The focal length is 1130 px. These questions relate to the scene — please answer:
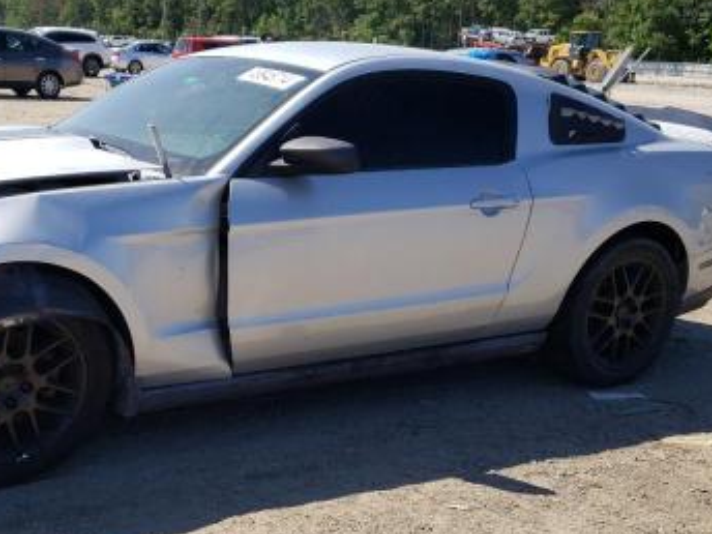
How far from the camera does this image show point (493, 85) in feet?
17.0

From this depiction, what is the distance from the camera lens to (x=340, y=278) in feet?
14.8

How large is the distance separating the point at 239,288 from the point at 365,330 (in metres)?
0.67

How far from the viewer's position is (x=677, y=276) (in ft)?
19.0

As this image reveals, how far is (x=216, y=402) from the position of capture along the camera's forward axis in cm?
479

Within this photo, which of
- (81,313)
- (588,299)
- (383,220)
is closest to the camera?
(81,313)

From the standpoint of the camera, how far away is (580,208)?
530 cm

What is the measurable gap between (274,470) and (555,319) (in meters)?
1.82

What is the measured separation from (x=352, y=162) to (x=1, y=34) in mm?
22227

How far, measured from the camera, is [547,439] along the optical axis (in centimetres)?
488

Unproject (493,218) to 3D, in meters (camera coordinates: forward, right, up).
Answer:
(4.99, 0.59, 0.21)

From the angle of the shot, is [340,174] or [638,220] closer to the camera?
[340,174]

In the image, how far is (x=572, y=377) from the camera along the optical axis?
5598mm

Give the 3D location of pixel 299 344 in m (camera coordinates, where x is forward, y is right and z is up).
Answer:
(4.49, -0.23, -0.31)

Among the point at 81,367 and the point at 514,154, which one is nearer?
the point at 81,367

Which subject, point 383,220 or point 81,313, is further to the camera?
point 383,220

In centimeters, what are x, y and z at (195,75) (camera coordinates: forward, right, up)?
(504, -72, 86)

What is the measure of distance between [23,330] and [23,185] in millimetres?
556

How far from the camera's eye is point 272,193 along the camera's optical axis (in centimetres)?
430

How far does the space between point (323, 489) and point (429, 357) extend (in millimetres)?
1019

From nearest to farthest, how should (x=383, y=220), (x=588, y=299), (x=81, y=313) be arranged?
1. (x=81, y=313)
2. (x=383, y=220)
3. (x=588, y=299)

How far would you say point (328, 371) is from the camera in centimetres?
461

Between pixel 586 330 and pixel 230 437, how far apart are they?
6.28ft
